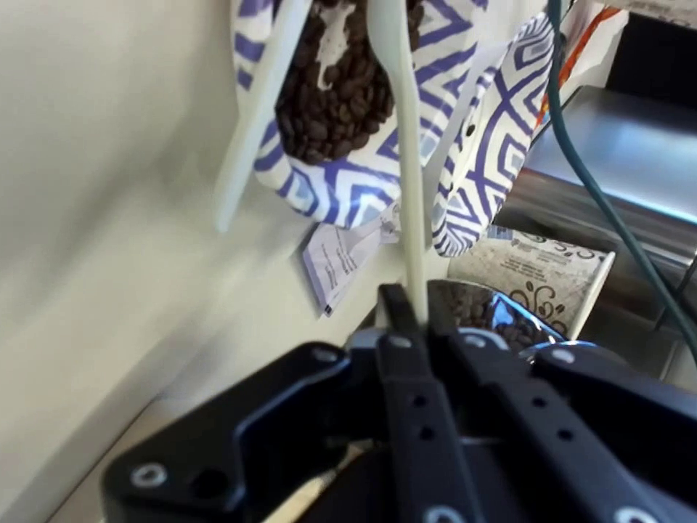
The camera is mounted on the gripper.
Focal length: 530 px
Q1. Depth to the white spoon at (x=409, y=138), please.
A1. 14.6 cm

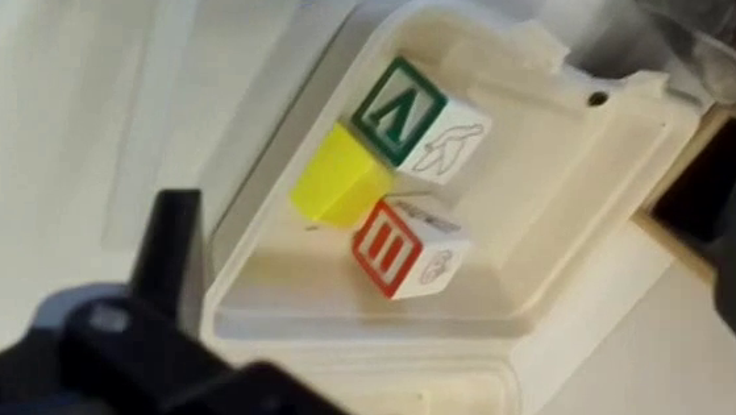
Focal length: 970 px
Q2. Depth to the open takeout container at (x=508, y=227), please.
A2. 47.1 cm

